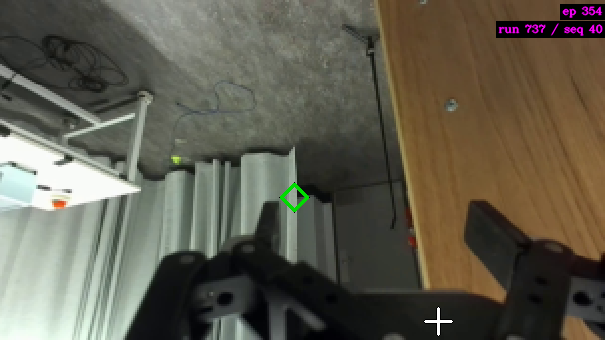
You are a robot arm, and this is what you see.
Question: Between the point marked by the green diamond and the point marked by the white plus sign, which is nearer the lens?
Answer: the point marked by the white plus sign

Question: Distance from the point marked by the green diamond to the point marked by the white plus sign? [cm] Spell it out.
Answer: two hundred eighty-seven centimetres

